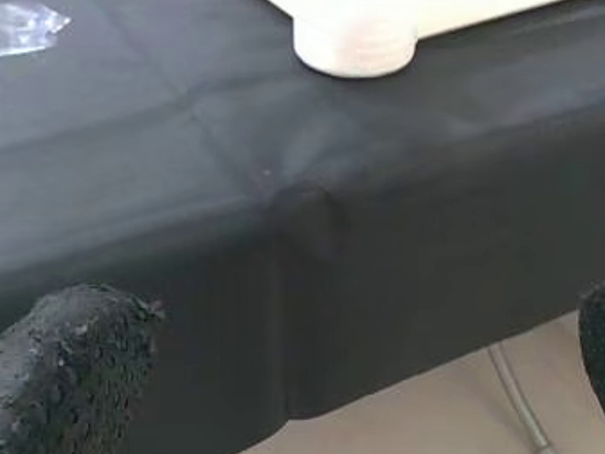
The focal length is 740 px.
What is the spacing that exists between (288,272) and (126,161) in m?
0.07

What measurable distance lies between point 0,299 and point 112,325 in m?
0.15

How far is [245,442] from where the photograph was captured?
295mm

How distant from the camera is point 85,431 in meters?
0.08

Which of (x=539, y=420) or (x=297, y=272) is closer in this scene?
(x=297, y=272)

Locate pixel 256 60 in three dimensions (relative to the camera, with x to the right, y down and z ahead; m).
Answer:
(-0.020, -0.071, 0.315)

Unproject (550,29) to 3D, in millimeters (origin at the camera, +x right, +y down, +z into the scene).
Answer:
(117, -93, 345)

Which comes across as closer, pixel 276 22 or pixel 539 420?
pixel 276 22

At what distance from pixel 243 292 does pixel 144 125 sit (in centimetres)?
7.6

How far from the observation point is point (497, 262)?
0.30 m

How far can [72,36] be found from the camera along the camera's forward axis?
326mm

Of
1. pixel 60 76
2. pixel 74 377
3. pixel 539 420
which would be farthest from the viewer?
pixel 539 420

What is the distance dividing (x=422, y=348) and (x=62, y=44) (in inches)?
8.10

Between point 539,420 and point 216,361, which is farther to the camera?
point 539,420

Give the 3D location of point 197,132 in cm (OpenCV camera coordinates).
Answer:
(-4.0, -3.5, 27.6)

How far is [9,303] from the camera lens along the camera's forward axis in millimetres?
219

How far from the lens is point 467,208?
283mm

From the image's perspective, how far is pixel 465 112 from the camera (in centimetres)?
28.9

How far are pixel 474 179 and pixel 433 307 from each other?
58 mm

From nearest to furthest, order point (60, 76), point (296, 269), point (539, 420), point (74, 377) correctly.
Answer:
point (74, 377) → point (296, 269) → point (60, 76) → point (539, 420)

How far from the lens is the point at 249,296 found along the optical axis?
0.26 metres

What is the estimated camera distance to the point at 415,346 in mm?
310

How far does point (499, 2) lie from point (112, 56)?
17.4cm
